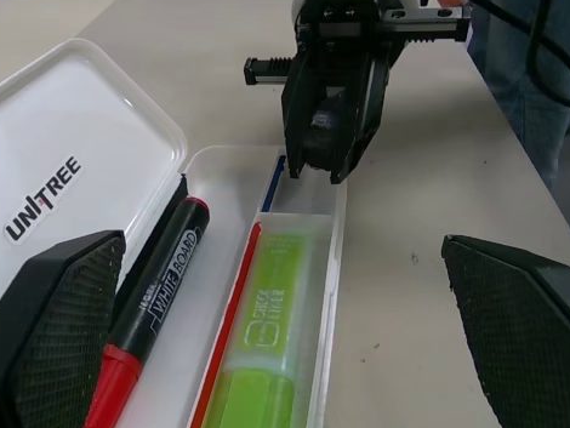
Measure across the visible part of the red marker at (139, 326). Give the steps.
Physical span: about 1.8 cm
Edge pixels: (119, 317), (158, 335)
Apparent span = sqrt((158 - 119)^2 + (335 - 317)^2) = 43 px
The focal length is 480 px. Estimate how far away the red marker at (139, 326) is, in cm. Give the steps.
Depth = focal length * physical span / apparent span = 480 * 1.8 / 43 = 20.1 cm
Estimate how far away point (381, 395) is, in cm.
17.5
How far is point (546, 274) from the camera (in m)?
0.072
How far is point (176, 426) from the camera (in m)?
0.178
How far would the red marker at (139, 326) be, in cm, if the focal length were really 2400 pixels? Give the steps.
Depth = focal length * physical span / apparent span = 2400 * 1.8 / 43 = 100.5 cm
